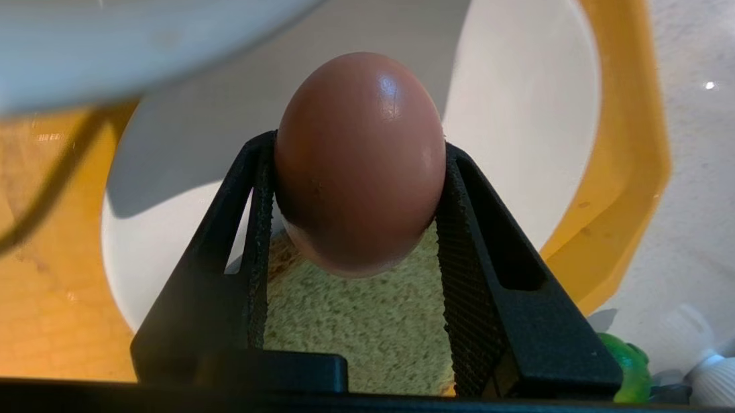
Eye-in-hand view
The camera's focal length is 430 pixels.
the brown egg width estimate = 0.041 metres
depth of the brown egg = 0.095 metres
